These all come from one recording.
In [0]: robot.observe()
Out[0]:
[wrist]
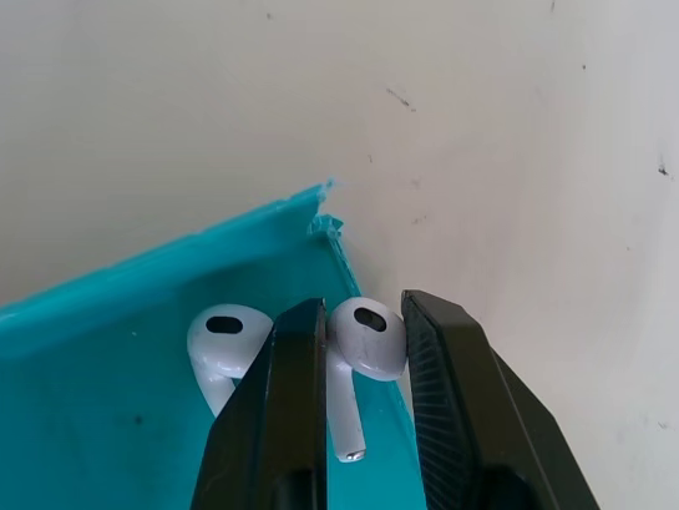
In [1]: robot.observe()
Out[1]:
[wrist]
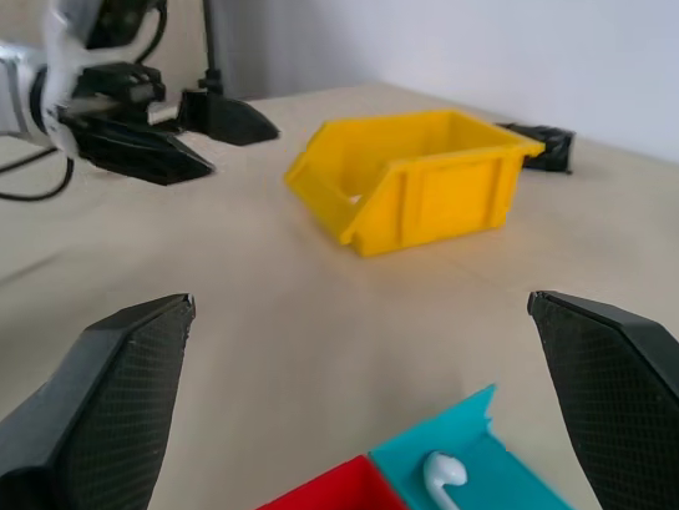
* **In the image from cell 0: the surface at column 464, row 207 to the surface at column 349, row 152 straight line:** 3.2 cm.
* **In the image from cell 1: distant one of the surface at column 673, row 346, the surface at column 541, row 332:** The surface at column 541, row 332.
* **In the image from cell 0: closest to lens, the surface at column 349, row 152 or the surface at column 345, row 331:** The surface at column 345, row 331.
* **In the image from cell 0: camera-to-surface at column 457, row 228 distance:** 12.4 cm.
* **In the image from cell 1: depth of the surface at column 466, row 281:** 39.4 cm.
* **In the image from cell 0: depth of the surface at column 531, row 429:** 6.4 cm.
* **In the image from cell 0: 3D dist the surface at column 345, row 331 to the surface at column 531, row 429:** 3.9 cm.
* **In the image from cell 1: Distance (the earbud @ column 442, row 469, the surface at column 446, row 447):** 1.9 cm.
